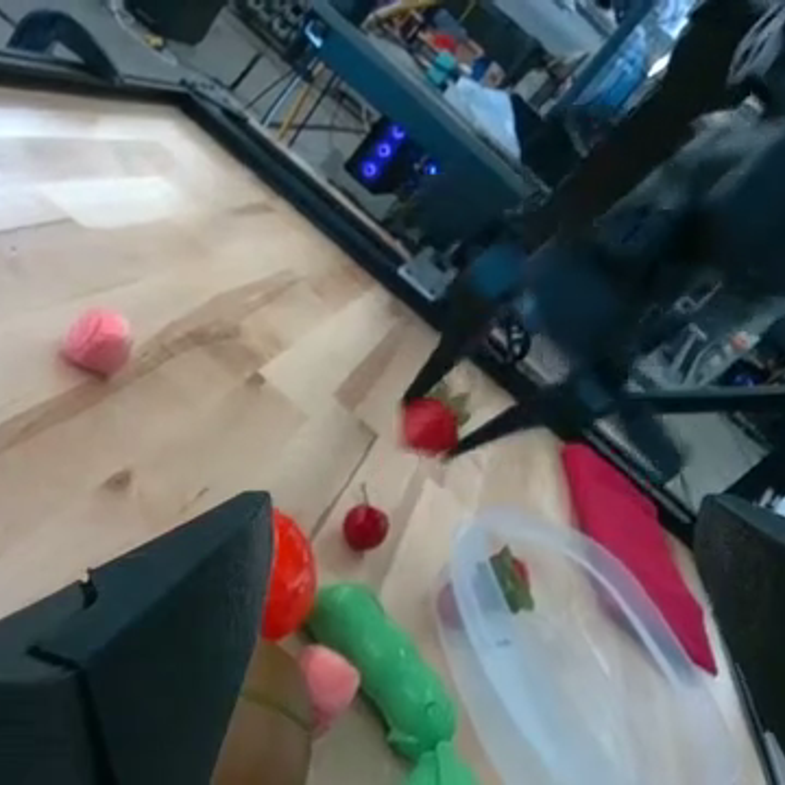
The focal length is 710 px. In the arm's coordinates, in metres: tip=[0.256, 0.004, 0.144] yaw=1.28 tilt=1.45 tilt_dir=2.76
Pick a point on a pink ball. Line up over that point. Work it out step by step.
Pink ball: at (97, 347)
Where the gripper would land: below the picture
Offset right in the picture: about -0.092 m
Offset up in the picture: about 0.244 m
Picture right, in the arm's axes = (cos(yaw), sin(yaw)) = (cos(1.28), sin(1.28)) = (0.287, 0.958)
Picture up, in the arm's axes = (-sin(yaw), cos(yaw)) = (-0.958, 0.287)
Move = offset right * picture right + offset up * picture up = -0.092 * (0.287, 0.958) + 0.244 * (-0.958, 0.287) = (-0.260, -0.018) m
Target = tip + move = (0.256, 0.004) + (-0.260, -0.018) = (-0.004, -0.014) m
Distance to move = sqrt((-0.260)^2 + (-0.018)^2) = 0.261 m
Lined up already (within 0.02 m)? 0.261 >= 0.02, so no
